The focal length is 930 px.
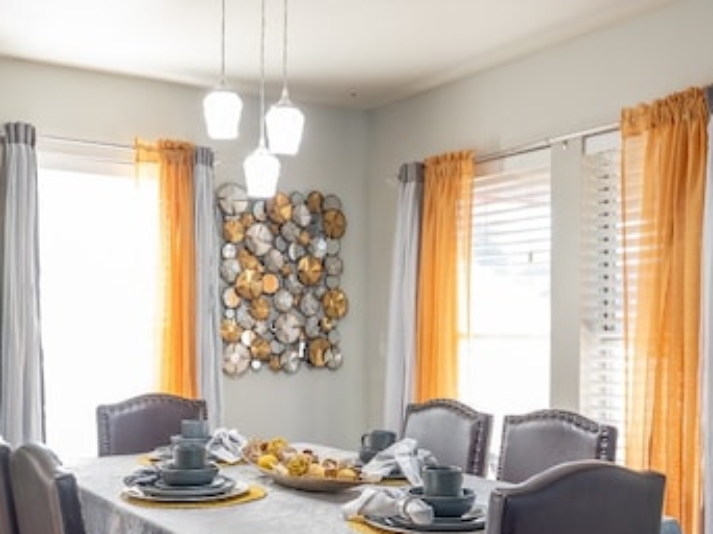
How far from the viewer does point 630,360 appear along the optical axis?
322cm

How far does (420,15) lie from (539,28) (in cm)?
47

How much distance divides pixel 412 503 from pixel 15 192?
2.38m

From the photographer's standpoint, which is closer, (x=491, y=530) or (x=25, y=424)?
(x=491, y=530)

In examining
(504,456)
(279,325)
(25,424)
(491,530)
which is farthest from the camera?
(279,325)

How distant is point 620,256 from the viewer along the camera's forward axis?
11.3 feet

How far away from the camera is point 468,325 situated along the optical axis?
159 inches

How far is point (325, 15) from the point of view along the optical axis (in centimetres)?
344

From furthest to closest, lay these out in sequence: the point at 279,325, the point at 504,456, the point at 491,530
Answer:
the point at 279,325
the point at 504,456
the point at 491,530

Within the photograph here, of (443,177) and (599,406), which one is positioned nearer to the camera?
(599,406)

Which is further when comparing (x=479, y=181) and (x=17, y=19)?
(x=479, y=181)

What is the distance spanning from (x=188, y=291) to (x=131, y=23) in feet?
3.91

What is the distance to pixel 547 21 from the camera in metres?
3.50

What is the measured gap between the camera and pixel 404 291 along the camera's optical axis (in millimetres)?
4308

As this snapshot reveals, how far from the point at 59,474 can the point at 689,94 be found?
2.29m

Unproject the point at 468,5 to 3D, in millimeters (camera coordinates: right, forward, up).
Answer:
(391, 3337, 912)

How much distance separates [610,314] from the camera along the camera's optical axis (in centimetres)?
353

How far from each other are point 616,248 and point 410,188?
113 centimetres

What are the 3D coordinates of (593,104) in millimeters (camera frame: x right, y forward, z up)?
(897, 3605, 611)

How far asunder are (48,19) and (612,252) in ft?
7.42

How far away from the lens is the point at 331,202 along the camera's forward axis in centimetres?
477

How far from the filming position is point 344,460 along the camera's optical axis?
3054 millimetres

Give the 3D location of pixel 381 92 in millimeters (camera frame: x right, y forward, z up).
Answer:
(118, 4561, 838)
